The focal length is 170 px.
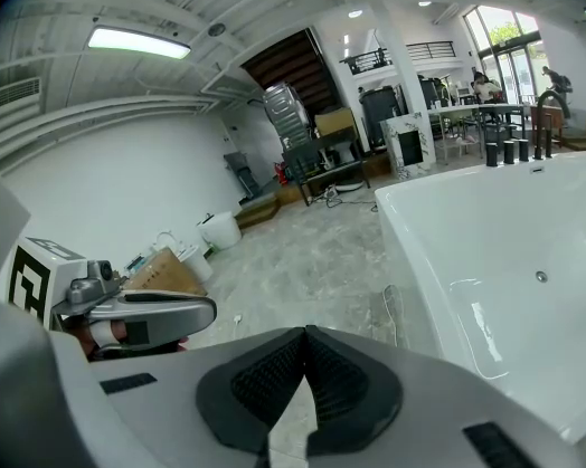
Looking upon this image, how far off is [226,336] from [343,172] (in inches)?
100.66

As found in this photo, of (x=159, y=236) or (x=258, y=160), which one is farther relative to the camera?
(x=258, y=160)

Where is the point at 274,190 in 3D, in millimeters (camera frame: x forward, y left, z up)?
(3217, 359, 838)

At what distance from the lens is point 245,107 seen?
435.3 cm

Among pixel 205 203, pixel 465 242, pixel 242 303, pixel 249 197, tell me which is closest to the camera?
pixel 465 242

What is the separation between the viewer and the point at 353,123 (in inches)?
82.86

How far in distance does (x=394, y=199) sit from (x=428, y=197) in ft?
0.433

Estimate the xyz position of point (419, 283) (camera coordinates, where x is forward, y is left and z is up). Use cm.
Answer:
(21.2, -19.4, -7.4)

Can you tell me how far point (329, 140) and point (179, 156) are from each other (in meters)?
2.342

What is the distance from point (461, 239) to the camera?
473mm

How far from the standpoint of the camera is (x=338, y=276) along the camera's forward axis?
3.459 feet

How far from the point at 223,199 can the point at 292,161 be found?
1611mm

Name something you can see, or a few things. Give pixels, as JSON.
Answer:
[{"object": "tub", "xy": [574, 293]}]

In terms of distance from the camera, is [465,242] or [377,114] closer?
[465,242]

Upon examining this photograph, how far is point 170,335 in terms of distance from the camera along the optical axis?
0.095m

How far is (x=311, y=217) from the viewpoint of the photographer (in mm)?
2070

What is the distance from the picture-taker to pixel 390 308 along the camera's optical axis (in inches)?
27.57

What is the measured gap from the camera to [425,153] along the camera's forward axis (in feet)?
5.453
